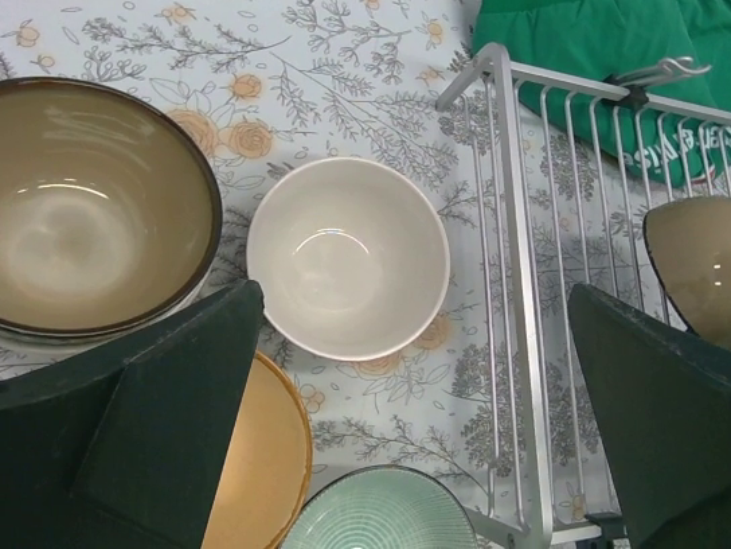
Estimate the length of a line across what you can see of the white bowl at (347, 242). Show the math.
True size ~ 11.4 cm
Edge pixels: (247, 259), (449, 259)
Size in the image = 449 - 247 = 202 px
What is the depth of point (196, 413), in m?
0.108
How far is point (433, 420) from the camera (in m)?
0.348
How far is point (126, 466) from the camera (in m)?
0.082
